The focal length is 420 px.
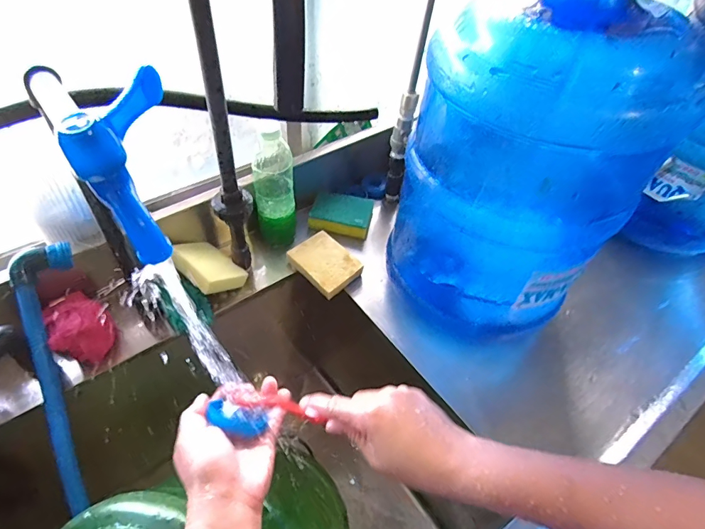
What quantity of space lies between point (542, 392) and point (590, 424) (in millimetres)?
63

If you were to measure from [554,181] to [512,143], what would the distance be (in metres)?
0.051

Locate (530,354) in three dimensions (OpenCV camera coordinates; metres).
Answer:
(0.245, 0.125, 0.606)

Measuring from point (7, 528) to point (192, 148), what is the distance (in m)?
0.575

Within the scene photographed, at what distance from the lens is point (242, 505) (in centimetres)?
30.8

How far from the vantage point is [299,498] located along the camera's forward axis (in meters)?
0.533

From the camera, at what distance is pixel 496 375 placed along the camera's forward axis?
584mm

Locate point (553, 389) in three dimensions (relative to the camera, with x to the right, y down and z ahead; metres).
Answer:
(0.265, 0.165, 0.580)

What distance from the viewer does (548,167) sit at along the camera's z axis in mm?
368

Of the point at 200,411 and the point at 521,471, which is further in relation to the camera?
the point at 200,411

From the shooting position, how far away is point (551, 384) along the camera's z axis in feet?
1.916

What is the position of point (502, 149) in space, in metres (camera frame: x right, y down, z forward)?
(0.129, -0.100, 0.378)

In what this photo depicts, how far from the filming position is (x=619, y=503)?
1.026 feet

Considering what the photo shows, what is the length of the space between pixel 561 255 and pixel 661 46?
197mm

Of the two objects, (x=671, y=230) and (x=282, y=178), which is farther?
(x=671, y=230)

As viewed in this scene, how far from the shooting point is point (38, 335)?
0.487 metres

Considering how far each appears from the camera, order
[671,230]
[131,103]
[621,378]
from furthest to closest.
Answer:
[671,230], [621,378], [131,103]

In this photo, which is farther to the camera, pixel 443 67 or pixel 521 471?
pixel 443 67

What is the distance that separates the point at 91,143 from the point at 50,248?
0.367 metres

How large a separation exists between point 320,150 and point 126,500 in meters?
0.557

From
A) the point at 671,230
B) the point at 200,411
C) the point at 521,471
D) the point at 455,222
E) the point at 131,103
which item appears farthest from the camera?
the point at 671,230

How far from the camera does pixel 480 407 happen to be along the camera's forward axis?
0.552 meters

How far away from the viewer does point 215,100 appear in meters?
0.437
